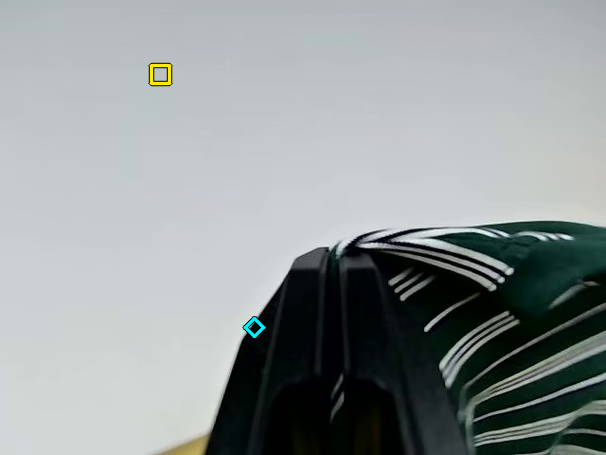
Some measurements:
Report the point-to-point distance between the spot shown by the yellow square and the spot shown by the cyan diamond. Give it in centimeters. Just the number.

38.7

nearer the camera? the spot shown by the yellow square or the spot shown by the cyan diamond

spot shown by the cyan diamond

